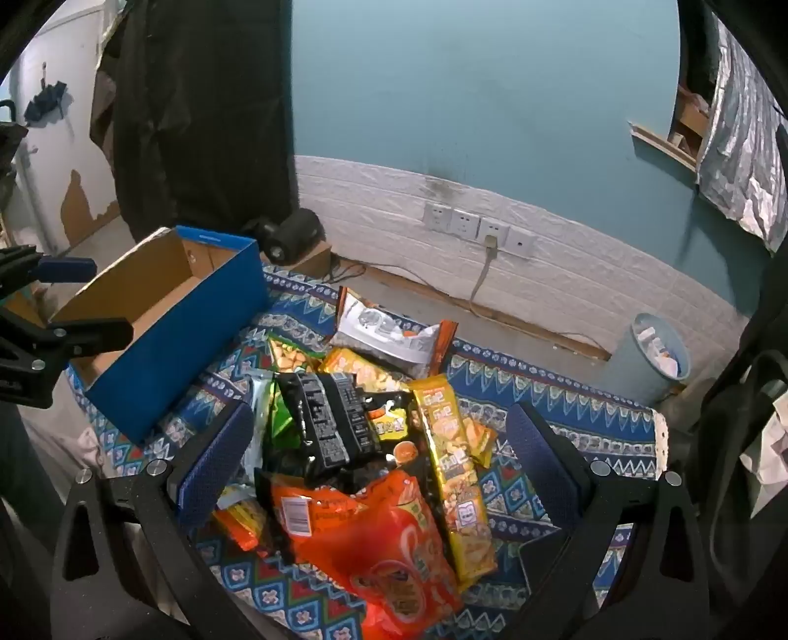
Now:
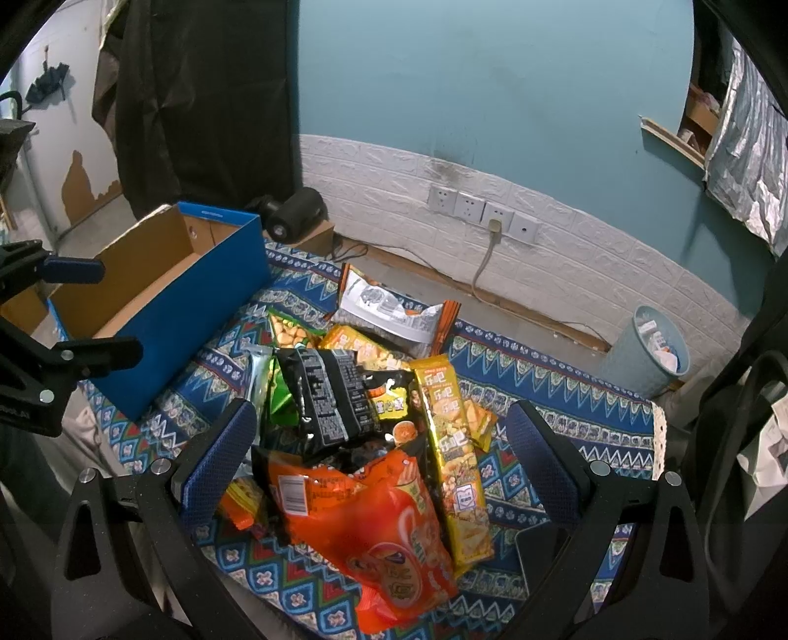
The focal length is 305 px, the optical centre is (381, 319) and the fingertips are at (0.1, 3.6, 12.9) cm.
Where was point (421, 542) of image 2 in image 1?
[424, 559]
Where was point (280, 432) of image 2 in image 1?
[282, 455]
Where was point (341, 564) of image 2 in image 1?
[345, 582]
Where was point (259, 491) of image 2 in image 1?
[263, 512]
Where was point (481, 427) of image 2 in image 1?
[481, 444]
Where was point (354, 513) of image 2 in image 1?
[357, 532]
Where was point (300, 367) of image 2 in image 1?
[300, 391]
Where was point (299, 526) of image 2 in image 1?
[303, 545]
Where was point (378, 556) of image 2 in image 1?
[381, 573]
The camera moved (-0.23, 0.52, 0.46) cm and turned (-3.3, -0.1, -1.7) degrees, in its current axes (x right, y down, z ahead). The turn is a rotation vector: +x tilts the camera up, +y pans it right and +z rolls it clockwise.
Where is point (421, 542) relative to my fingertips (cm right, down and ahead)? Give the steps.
Same point in image 1: (424, 559)
Lens distortion: too large to triangulate
Depth by eye ~ 17.7 cm
Right of the camera ~ 2.9 cm
Down from the camera ~ 16.3 cm
From the fingertips = (right, down, depth) - fingertips = (2.9, 16.3, 17.7) - (0.1, 3.6, 12.9) = (2.8, 12.7, 4.8) cm
If I closed now, would that point be between the fingertips? no
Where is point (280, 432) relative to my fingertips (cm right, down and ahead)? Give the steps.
Same point in image 1: (282, 455)
Lens distortion: too large to triangulate
Depth by eye ~ 30.0 cm
Right of the camera ~ -10.9 cm
Down from the camera ~ 12.3 cm
From the fingertips = (right, down, depth) - fingertips = (-10.9, 12.3, 30.0) - (0.1, 3.6, 12.9) = (-11.0, 8.7, 17.1) cm
If I closed now, would that point be between the fingertips? no
